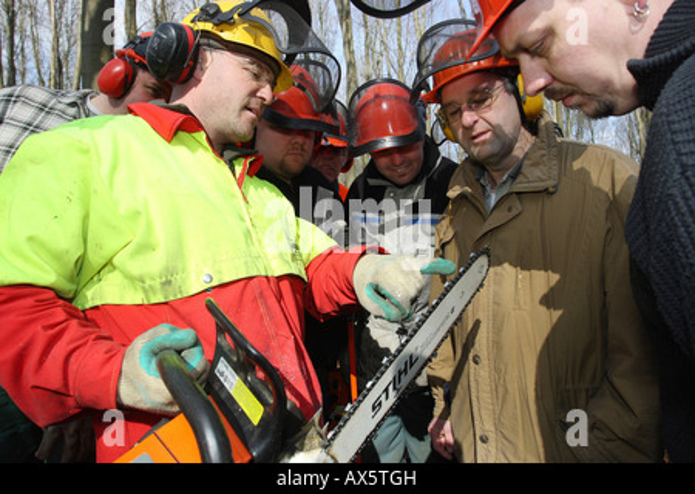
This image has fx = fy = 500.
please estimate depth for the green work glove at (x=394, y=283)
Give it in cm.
93.6 cm
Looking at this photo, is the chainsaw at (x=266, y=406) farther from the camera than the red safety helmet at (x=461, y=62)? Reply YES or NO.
NO
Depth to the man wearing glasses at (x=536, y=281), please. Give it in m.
0.972 m
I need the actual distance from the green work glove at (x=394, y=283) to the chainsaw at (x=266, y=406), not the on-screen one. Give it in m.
0.367 m
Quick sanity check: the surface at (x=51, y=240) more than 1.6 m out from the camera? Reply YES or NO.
NO
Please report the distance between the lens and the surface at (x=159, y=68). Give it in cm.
97.1 cm
